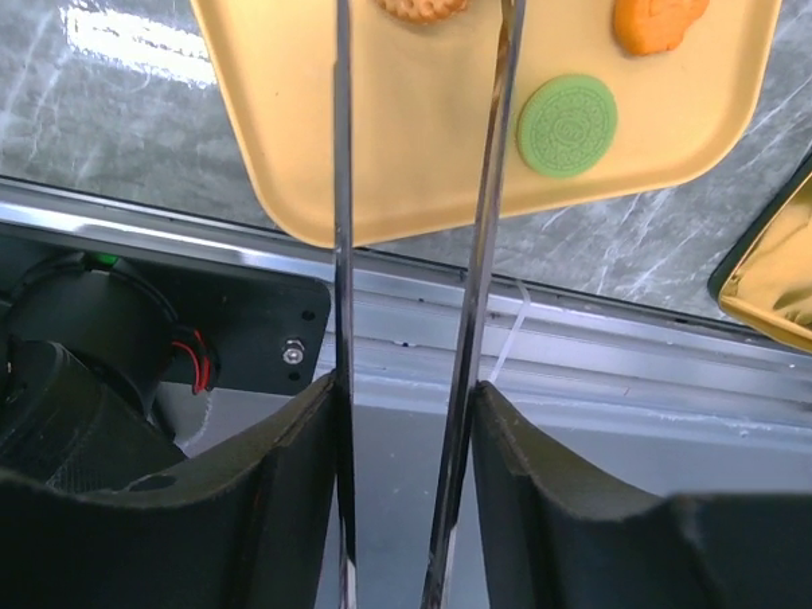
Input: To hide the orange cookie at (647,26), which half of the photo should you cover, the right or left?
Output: right
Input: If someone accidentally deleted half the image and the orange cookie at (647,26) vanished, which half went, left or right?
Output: right
